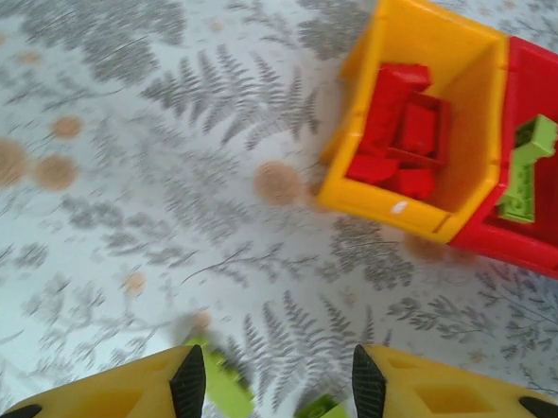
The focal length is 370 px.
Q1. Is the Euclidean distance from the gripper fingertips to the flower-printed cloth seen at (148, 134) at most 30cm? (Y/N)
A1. Y

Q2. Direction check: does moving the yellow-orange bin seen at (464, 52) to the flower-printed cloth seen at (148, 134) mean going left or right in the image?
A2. left

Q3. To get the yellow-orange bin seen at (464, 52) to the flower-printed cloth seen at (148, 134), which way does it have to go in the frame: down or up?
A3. down

